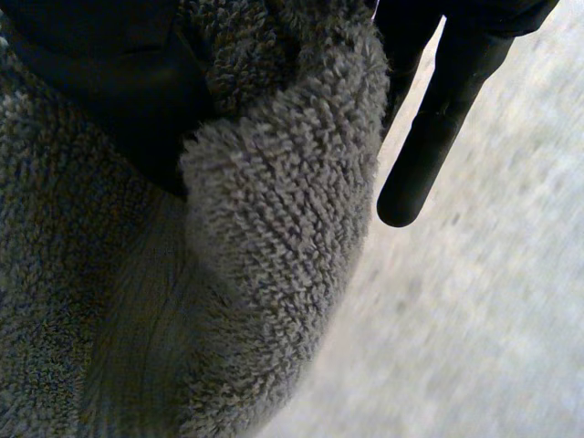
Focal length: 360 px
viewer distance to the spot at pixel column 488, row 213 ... 49.4 centimeters
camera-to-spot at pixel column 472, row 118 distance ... 51.3 centimeters
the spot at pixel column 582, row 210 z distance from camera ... 50.5 centimeters
